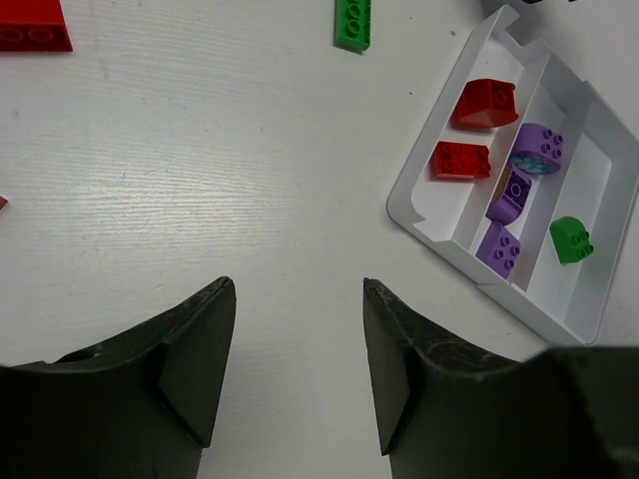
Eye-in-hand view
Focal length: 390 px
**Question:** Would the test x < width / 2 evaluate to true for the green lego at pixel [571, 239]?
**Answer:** no

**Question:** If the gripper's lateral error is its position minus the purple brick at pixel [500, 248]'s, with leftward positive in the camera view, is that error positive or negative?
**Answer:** positive

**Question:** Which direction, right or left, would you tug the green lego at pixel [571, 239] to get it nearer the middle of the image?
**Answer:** left

